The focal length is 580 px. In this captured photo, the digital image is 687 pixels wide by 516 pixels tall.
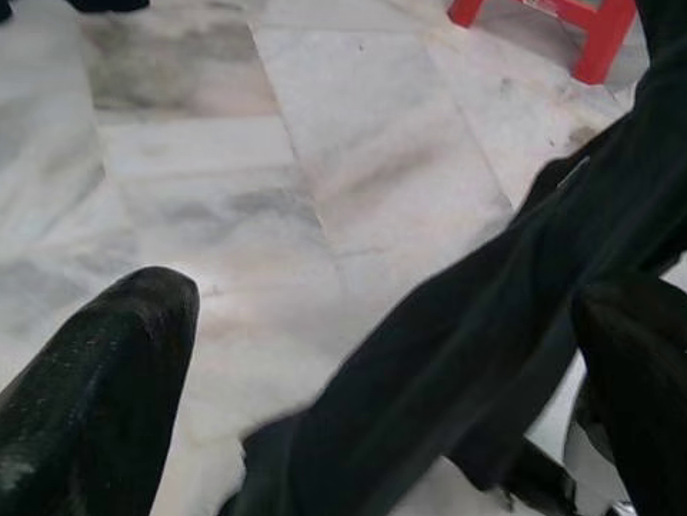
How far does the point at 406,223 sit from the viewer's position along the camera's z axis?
2.998ft

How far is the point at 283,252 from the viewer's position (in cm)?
87.7

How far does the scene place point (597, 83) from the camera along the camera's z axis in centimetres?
109.0

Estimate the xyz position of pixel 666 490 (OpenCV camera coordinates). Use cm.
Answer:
(4.2, 3.0, 7.3)

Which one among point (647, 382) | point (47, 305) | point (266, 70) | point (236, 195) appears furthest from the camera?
point (266, 70)

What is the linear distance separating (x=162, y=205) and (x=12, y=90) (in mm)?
359

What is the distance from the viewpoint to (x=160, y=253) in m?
0.86

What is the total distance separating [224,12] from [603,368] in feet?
3.81

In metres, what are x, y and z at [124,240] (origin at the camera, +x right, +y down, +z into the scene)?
(-0.332, -0.026, 0.873)

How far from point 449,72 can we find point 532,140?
20.4 centimetres

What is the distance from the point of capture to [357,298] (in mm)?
847

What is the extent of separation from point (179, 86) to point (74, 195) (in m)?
0.27

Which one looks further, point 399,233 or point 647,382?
point 399,233

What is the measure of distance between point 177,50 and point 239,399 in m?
0.66

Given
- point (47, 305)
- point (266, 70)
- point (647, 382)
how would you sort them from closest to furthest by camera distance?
1. point (647, 382)
2. point (47, 305)
3. point (266, 70)

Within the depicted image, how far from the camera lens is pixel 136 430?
0.07m

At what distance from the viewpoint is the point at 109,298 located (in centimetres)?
8.0

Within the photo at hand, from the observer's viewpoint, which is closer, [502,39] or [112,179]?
[112,179]

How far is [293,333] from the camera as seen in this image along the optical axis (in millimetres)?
815

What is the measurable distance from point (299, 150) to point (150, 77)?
1.006ft

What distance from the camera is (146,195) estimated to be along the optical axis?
2.990 ft

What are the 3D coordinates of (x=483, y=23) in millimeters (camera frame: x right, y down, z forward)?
(280, -467, 1141)

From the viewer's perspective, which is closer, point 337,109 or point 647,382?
point 647,382
